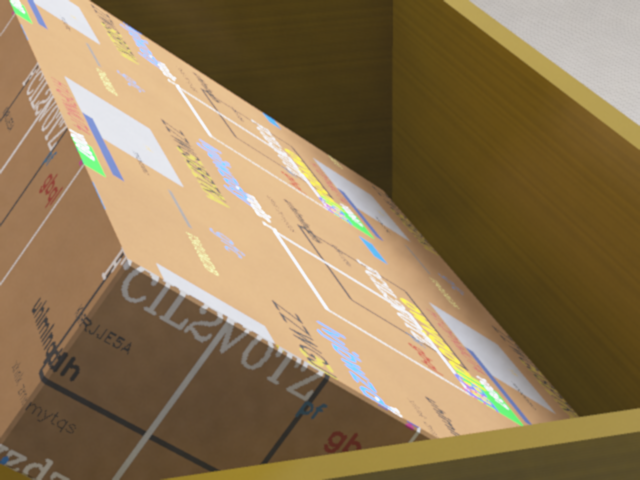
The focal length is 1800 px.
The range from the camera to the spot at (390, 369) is 17 inches.
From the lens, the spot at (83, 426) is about 14 inches away.
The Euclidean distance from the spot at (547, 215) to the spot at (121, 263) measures 11 inches.
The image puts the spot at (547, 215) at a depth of 24 inches.
